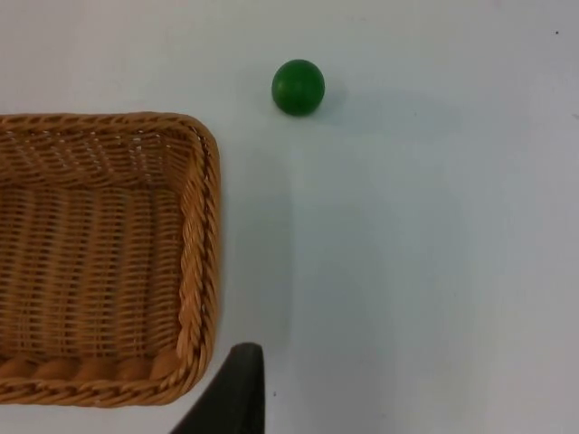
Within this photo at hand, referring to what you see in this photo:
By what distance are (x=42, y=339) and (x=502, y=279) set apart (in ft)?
1.07

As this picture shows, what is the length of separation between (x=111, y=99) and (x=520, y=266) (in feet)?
1.16

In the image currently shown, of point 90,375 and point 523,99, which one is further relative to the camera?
point 523,99

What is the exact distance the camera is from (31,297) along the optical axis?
0.38 metres

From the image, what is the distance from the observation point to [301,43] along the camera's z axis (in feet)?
1.63

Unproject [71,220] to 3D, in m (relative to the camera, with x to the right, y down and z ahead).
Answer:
(-0.160, -0.009, 0.408)

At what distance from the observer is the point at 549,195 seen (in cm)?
43.8

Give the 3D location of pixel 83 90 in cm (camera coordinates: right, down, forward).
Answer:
(-17.3, -12.0, 47.0)

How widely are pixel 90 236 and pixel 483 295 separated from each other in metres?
0.29

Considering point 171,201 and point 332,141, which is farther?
point 332,141

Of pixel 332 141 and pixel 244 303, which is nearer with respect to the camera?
pixel 244 303

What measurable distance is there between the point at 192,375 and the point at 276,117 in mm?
236

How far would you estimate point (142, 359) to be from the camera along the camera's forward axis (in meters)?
0.36

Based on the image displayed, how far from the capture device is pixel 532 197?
43.7 centimetres

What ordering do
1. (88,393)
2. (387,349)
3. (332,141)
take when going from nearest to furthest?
(88,393), (387,349), (332,141)

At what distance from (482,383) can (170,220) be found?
24.8 centimetres

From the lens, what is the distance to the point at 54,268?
15.40 inches

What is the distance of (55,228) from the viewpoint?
1.327ft

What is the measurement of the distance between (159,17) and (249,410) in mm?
486

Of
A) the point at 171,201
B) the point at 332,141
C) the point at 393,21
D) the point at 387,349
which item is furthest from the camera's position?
the point at 393,21

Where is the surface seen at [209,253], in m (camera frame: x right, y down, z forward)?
(-0.050, 0.013, 0.346)

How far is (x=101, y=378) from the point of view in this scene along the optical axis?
0.32m

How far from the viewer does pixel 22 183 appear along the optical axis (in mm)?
415
